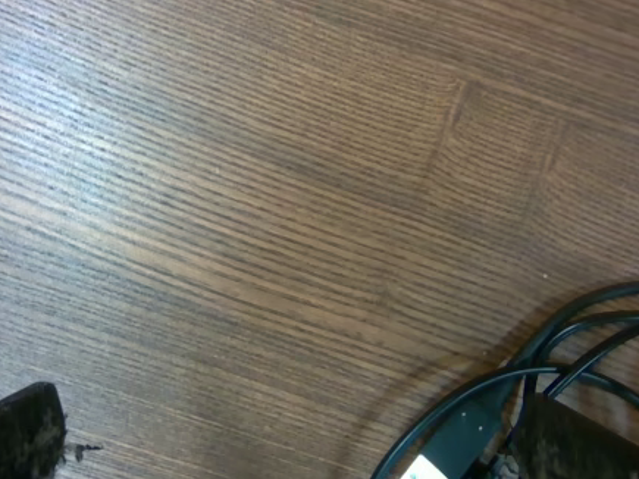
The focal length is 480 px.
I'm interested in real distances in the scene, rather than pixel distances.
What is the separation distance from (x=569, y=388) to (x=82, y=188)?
0.566 ft

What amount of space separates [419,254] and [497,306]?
0.031 metres

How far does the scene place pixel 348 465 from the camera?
0.153 m

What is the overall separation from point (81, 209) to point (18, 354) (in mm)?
50

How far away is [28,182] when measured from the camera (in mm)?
147

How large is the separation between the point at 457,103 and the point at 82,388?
153 millimetres

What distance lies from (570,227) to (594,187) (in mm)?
16

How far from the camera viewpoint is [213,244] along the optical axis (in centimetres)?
15.2

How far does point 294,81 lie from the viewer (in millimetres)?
157

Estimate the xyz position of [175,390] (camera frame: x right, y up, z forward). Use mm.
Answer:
(-46, -48, 149)

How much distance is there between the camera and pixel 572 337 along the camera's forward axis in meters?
0.162

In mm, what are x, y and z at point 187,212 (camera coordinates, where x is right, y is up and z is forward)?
(-43, 9, 152)

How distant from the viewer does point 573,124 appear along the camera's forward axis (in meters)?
0.166

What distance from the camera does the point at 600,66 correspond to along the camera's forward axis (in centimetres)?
16.8

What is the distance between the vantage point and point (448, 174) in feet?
0.527

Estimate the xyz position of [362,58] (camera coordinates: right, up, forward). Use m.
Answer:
(0.014, 0.060, 0.160)

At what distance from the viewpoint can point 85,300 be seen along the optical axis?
0.484ft

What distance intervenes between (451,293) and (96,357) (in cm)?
11.6
